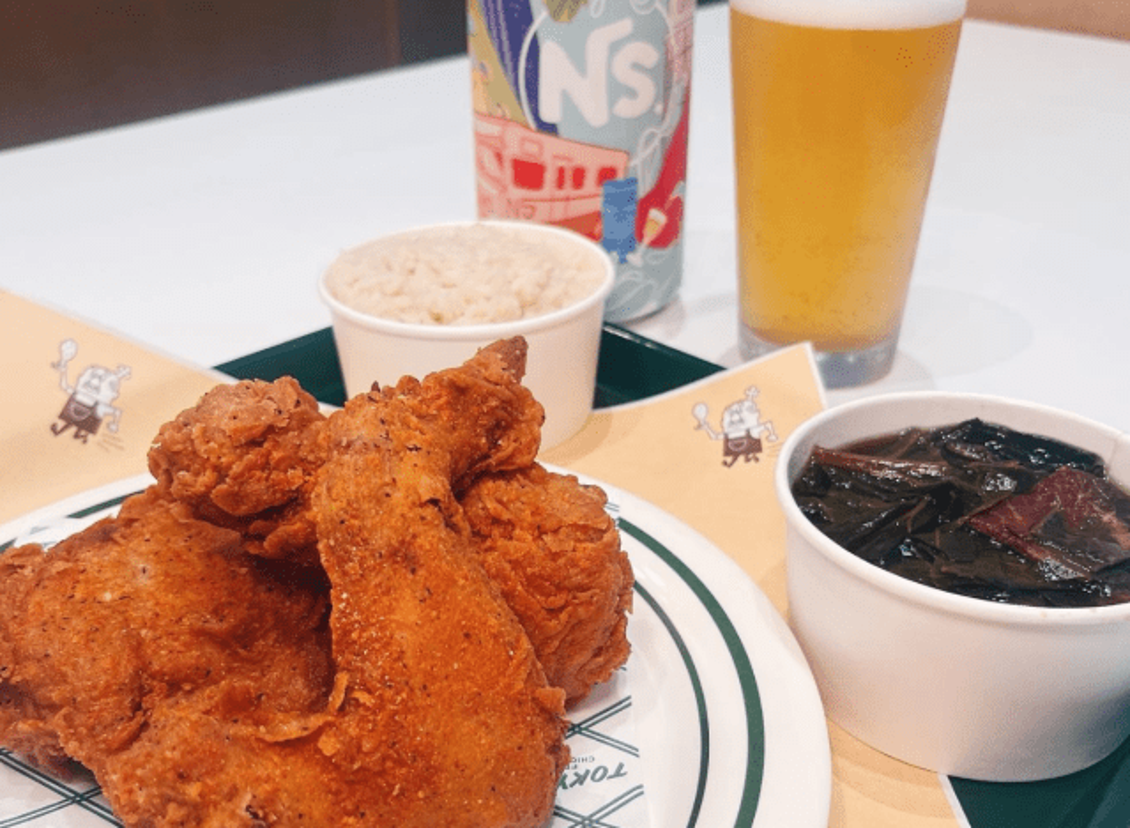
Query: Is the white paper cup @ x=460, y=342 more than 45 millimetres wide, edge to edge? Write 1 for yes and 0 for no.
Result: 1
